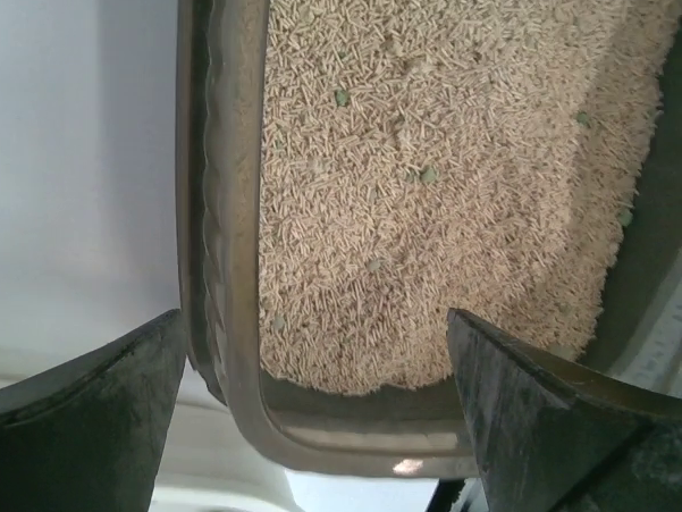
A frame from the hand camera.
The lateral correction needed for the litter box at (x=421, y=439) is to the right.
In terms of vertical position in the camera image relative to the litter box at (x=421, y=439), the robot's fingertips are further up.
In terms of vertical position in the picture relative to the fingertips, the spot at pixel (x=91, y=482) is further down.
